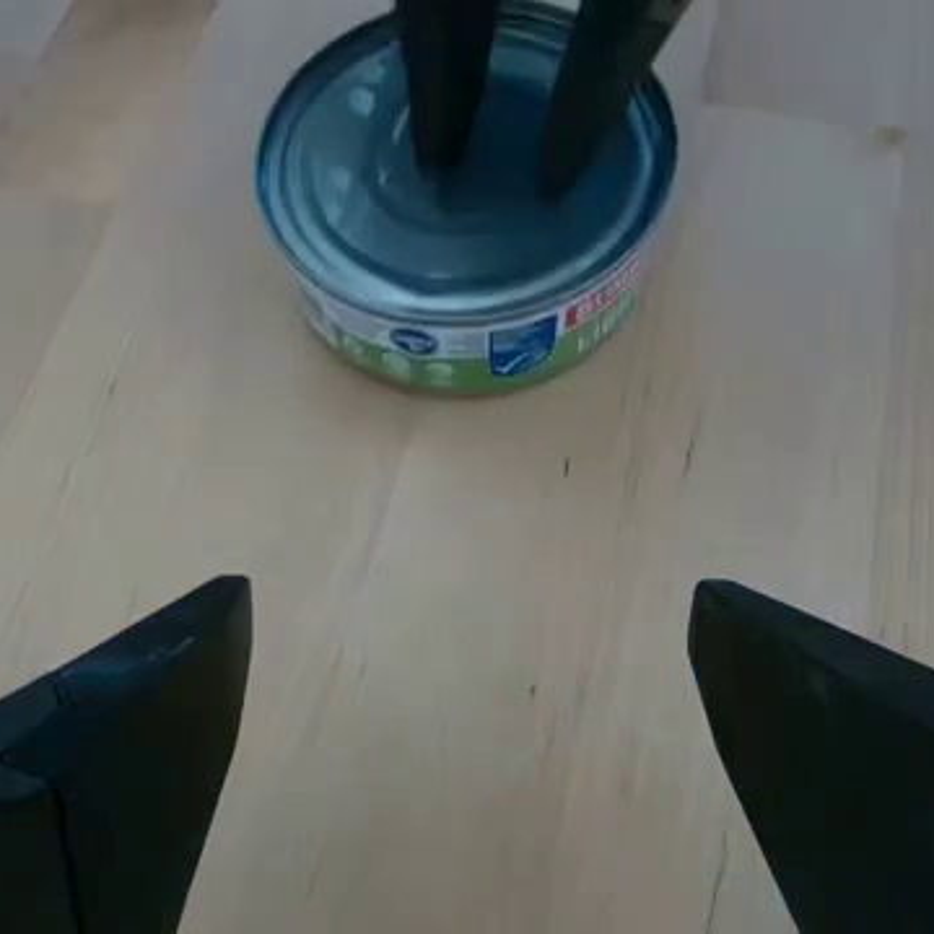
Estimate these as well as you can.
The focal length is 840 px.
the canned-seafood tin @ (468, 214) alignment move from the gripper axis (centimeters) = right by 0.7; up by 4.7
the canned-seafood tin @ (468, 214) observed depth (centimeters) = 16.1
